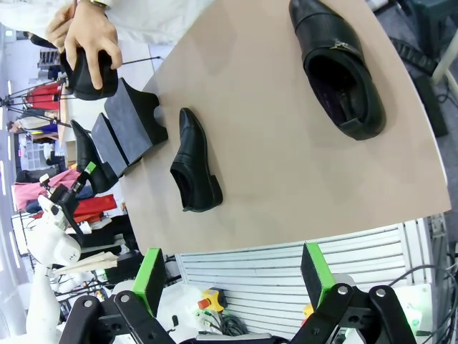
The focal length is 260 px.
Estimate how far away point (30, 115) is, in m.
3.421
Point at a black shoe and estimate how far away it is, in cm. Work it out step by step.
Position in the image: (199, 188)
Opposite edges: (172, 166), (207, 155)
Apparent span = √((207 − 172)² + (166 − 155)²) = 37 px
True span ≈ 9.1 cm
Depth = focal length × true span / apparent span = 260 × 9.1 / 37 = 63.9 cm
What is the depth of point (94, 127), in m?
0.993
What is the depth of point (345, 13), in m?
0.339
